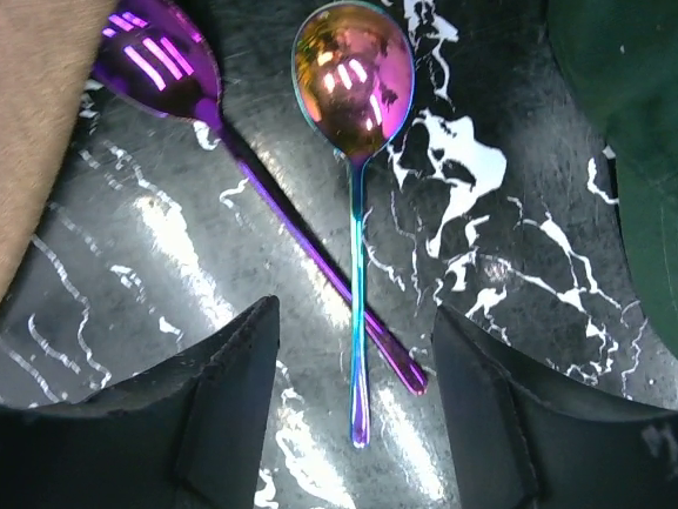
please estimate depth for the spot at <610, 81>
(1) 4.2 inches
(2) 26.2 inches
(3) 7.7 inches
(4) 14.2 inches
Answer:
1
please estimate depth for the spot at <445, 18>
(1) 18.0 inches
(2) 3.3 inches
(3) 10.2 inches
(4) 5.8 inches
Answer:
4
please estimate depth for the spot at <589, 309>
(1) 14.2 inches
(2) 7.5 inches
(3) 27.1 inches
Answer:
2
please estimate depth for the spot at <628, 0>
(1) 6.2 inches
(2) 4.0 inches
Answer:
2
